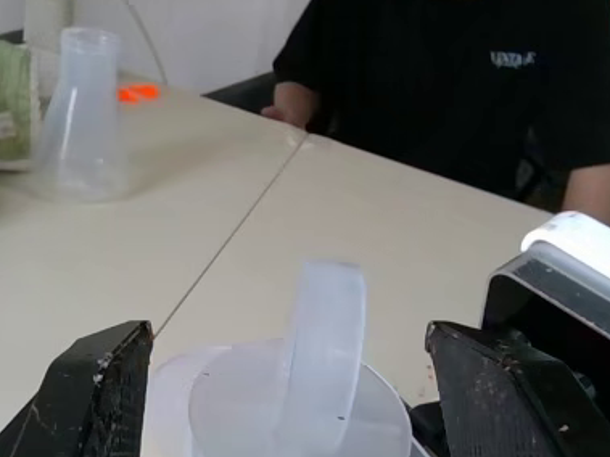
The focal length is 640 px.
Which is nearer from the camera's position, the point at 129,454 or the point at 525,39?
the point at 129,454

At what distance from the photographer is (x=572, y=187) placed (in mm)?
1032

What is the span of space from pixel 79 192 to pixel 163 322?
174mm

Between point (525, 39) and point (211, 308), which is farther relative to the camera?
point (525, 39)

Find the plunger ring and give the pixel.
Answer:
(321, 354)

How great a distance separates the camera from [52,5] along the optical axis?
728mm

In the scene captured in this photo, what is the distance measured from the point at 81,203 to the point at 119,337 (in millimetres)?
473

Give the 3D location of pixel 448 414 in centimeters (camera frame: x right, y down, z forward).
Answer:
(2.2, 2.9, 10.0)

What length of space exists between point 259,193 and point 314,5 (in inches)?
23.02

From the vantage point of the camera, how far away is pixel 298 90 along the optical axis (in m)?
1.154

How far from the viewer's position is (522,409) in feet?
0.243

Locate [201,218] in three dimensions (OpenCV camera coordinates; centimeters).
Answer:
(-9.3, -0.9, 56.5)

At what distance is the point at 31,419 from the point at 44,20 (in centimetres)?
77.2

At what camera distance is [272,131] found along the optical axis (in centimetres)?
81.0

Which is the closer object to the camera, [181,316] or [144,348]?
[144,348]

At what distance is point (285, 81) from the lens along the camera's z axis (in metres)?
1.169

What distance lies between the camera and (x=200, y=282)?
0.478 m

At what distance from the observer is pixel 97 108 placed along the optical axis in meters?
0.525
